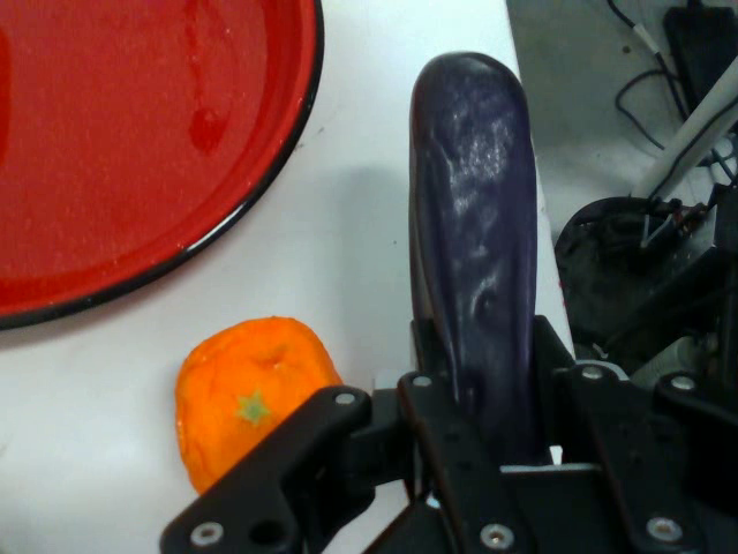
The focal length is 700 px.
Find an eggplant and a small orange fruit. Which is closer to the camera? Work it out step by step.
Eggplant: at (473, 209), depth ≈ 18.0 cm
Small orange fruit: at (247, 398), depth ≈ 20.0 cm
Compare the depths: 18.0 < 20.0
Closer to the camera: eggplant
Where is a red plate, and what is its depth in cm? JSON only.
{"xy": [117, 139], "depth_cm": 28.3}
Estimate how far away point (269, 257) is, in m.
0.272
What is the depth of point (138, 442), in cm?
24.2
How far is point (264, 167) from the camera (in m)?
0.255
